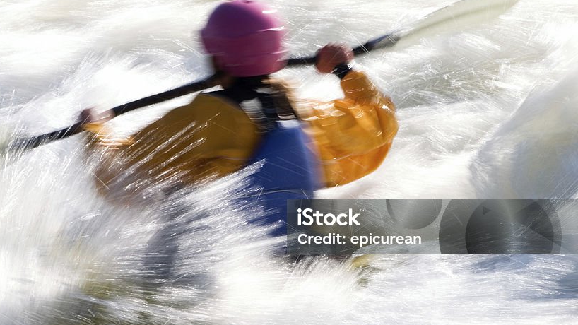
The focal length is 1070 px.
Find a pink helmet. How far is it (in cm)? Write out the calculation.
Location: (245, 37)
Edges: (211, 14), (283, 64)
Apparent size = √((283 - 211)² + (64 - 14)²) = 88 px
True size ≈ 23.4 cm
Depth = focal length × true size / apparent size = 1070 × 23.4 / 88 = 284.5 cm
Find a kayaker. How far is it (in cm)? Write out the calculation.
Location: (252, 118)
Edges: (90, 144), (387, 96)
Apparent size = √((387 - 90)² + (144 - 96)²) = 301 px
True size ≈ 80.2 cm
Depth = focal length × true size / apparent size = 1070 × 80.2 / 301 = 285.1 cm
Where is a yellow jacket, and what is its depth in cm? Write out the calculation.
Location: (239, 138)
Edges: (99, 155), (395, 123)
Apparent size = √((395 - 99)² + (155 - 123)²) = 298 px
True size ≈ 80.3 cm
Depth = focal length × true size / apparent size = 1070 × 80.3 / 298 = 288.3 cm
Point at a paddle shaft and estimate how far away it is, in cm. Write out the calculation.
Location: (188, 90)
Edges: (14, 143), (396, 35)
Apparent size = √((396 - 14)² + (143 - 35)²) = 397 px
True size ≈ 121.8 cm
Depth = focal length × true size / apparent size = 1070 × 121.8 / 397 = 328.3 cm
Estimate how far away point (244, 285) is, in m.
2.94
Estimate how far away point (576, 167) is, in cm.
326.8
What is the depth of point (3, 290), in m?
2.91
